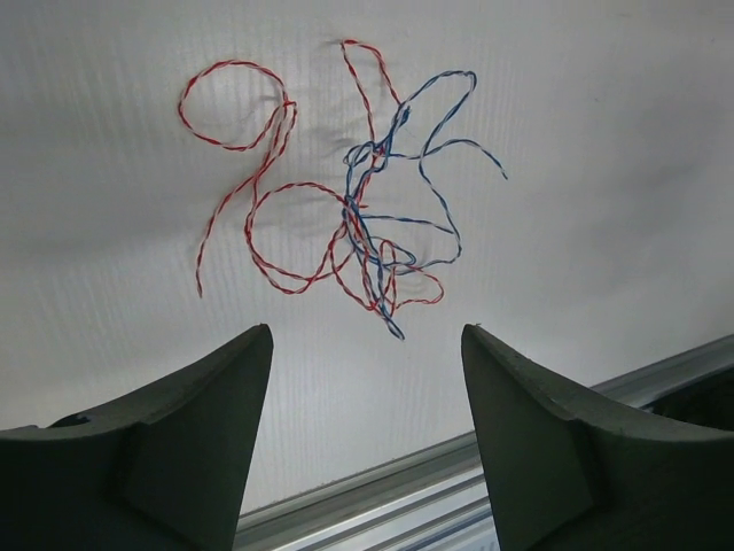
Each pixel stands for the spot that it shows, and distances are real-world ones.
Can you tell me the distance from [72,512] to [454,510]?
360 mm

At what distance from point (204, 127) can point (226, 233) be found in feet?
0.147

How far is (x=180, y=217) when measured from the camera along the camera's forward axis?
18.7cm

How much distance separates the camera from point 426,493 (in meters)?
0.335

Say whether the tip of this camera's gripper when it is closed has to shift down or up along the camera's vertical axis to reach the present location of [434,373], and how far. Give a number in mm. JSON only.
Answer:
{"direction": "down", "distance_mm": 38}

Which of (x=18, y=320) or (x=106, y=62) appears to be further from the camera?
(x=18, y=320)

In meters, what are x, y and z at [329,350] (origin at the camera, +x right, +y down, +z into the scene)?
(-0.014, 0.034, 0.245)

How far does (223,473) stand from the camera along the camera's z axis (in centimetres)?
10.2

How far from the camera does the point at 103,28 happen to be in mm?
153

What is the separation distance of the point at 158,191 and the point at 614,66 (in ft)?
0.818

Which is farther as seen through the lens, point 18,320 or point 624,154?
point 624,154

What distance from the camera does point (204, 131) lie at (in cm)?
17.8

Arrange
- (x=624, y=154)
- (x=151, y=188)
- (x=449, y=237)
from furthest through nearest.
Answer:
1. (x=624, y=154)
2. (x=449, y=237)
3. (x=151, y=188)

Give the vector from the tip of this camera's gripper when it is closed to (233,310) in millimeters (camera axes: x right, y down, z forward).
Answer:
(-56, -6, 64)

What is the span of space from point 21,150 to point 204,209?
0.064 metres

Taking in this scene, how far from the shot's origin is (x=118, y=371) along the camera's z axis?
20.4 centimetres

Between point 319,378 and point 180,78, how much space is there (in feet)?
0.527

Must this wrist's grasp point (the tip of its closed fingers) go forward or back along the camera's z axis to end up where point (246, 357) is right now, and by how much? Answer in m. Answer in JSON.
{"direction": "back", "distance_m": 0.030}

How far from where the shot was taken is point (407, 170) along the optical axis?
21.9cm

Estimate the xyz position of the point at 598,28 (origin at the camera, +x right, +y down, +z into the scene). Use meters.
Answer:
(0.130, -0.138, 0.229)

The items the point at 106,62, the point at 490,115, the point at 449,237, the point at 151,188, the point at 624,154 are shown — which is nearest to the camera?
the point at 106,62

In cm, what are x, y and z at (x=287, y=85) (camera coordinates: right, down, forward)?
(-2.8, -8.3, 18.2)

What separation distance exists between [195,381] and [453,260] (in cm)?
18.6

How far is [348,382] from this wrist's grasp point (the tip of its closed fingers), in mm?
117

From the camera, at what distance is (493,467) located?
4.38 inches

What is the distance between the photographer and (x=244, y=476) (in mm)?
121
